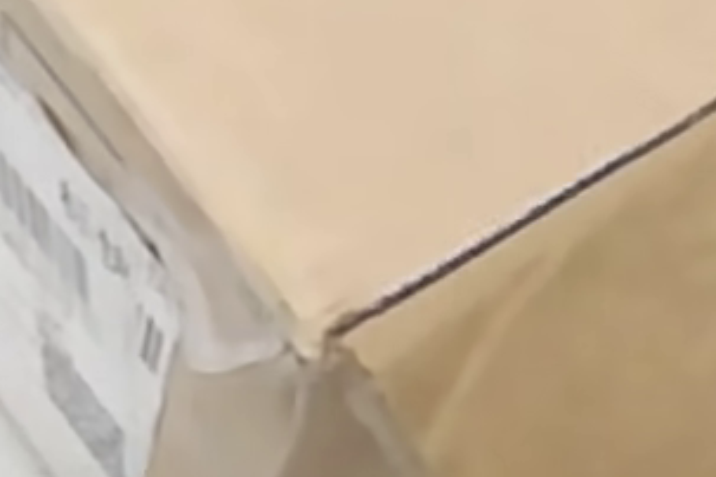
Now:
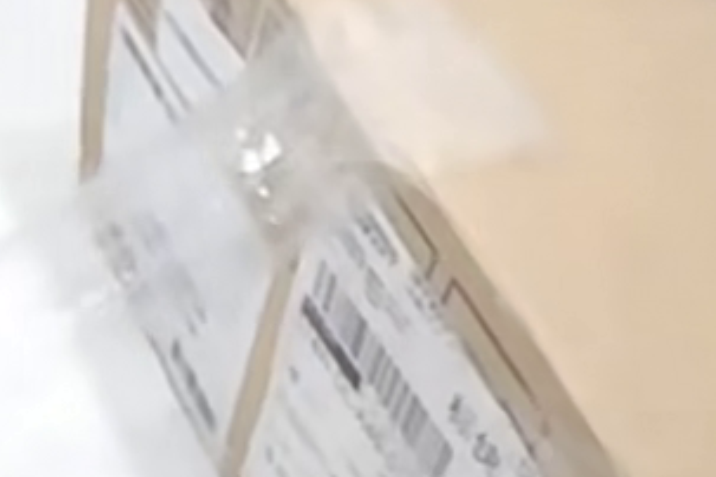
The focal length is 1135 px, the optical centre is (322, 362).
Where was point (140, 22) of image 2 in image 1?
out of view
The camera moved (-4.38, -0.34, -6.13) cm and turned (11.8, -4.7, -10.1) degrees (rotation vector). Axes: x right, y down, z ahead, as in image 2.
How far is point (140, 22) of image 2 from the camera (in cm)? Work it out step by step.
Same point in image 1: out of view, so can't triangulate
Depth: about 30.1 cm
